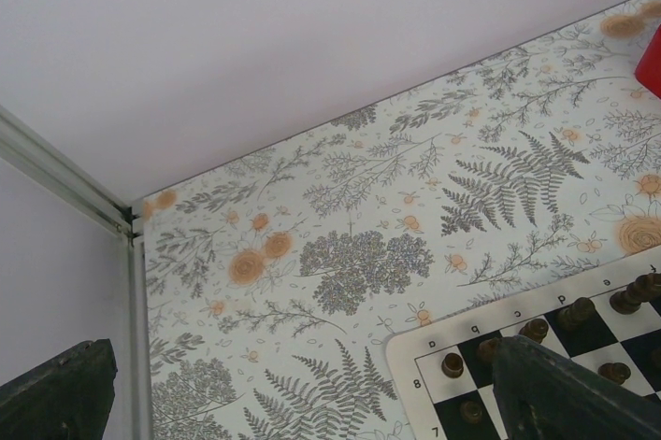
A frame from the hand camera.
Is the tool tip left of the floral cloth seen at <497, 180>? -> yes
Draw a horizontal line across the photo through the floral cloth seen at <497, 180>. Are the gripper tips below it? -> Yes.
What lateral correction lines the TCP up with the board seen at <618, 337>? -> Something like 24.6 cm right.
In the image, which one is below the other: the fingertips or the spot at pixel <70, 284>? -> In the image, the fingertips are below the spot at pixel <70, 284>.
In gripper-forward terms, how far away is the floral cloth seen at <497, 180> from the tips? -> Looks like 30.8 cm.
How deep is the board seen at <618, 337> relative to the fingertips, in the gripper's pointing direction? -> Something like 17.1 cm.
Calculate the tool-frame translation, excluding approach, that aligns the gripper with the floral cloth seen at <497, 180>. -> Go 19.6 cm right and 6.7 cm down.
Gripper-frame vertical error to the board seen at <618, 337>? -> It's 14.5 cm down.
